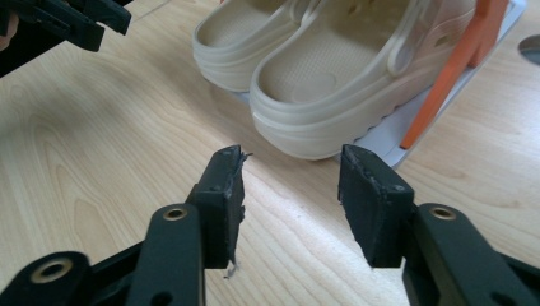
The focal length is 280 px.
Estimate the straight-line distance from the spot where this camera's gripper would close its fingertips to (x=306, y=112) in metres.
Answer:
0.07

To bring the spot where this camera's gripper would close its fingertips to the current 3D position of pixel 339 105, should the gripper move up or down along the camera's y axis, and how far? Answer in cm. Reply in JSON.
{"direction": "up", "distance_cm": 3.7}

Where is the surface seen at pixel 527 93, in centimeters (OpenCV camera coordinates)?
(21.2, -4.8, 22.5)

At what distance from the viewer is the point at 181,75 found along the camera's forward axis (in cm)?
33.0

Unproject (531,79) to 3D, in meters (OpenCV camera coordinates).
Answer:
(0.221, -0.061, 0.232)

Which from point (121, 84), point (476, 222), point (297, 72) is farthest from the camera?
point (121, 84)

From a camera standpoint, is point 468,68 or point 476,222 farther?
point 468,68

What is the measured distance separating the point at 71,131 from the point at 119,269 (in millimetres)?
315

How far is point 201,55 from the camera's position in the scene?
0.811 ft

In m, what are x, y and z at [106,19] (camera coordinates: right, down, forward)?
(-0.161, -0.131, 0.271)

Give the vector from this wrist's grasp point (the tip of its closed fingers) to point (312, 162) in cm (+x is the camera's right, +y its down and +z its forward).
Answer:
(2.7, 0.2, 11.5)

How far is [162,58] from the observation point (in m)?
0.36

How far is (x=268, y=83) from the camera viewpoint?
0.21m

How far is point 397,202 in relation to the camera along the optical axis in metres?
0.07

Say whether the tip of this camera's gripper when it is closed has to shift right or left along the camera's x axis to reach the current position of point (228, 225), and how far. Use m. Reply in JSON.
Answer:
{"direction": "left", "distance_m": 0.020}

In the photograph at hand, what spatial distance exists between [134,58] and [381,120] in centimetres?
33.0

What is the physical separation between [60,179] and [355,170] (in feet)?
0.98

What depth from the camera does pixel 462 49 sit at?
0.17 metres

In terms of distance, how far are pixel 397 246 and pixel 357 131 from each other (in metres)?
0.14

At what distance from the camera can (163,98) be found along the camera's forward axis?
0.31m

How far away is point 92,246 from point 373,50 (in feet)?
0.92

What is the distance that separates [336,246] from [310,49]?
0.503 ft

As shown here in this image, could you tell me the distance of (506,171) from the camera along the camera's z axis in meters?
0.19

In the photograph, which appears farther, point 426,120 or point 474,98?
point 474,98

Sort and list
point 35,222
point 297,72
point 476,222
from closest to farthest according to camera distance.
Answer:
point 476,222, point 297,72, point 35,222

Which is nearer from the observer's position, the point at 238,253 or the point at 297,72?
the point at 238,253

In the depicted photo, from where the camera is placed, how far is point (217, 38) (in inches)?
10.89
